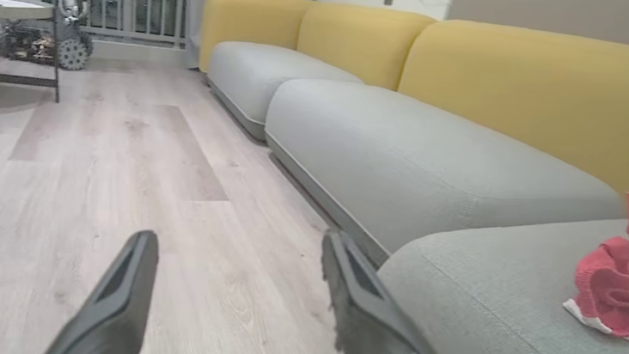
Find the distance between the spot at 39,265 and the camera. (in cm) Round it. 88 centimetres.
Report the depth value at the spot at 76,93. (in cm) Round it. 215 centimetres.
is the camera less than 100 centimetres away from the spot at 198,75 No.
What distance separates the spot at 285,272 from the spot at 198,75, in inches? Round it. 96 inches.
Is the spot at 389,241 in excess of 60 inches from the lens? No.
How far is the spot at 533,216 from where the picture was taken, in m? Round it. 0.96 metres.
